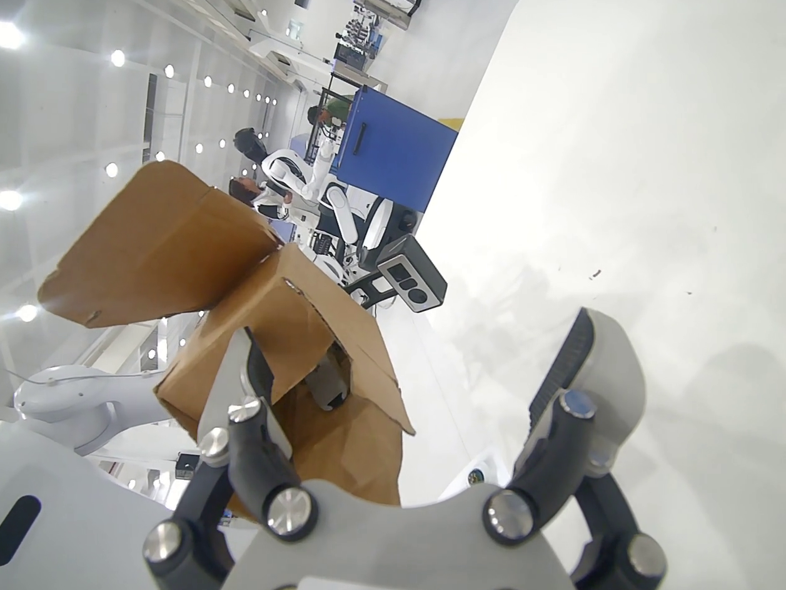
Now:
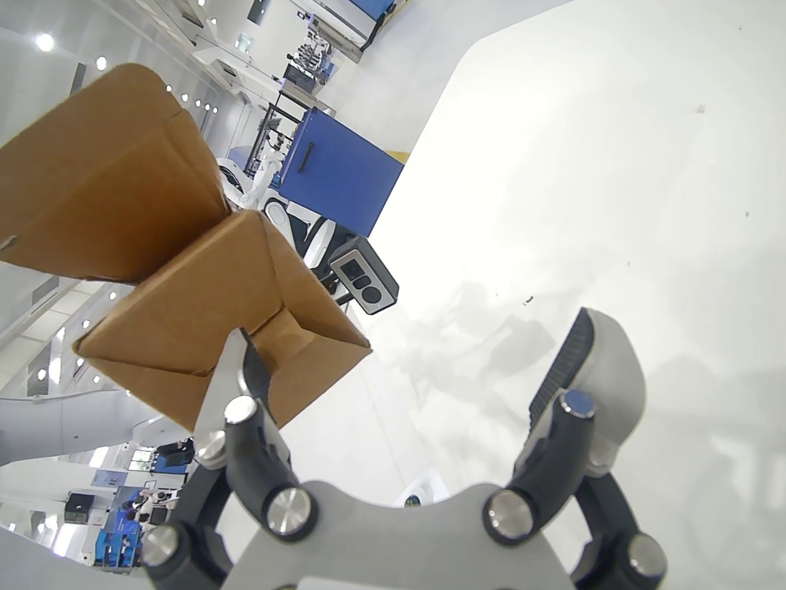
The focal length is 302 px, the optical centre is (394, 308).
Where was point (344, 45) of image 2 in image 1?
[392, 13]
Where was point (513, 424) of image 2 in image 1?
hidden
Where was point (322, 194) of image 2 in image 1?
[378, 174]
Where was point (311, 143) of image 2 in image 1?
[364, 123]
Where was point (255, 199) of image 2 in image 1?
[315, 189]
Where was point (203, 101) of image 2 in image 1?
[263, 94]
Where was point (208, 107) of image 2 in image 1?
[268, 100]
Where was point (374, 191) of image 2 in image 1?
[430, 164]
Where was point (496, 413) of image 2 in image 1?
hidden
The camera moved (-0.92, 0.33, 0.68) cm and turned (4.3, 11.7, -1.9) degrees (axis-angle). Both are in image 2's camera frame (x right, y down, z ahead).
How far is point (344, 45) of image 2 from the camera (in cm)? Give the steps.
Match in image 1: (392, 13)
Lens distortion: too large to triangulate
Depth ≈ 458.4 cm
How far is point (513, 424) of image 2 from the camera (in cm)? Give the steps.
Match in image 1: hidden, so can't triangulate
Depth ≈ 27.6 cm
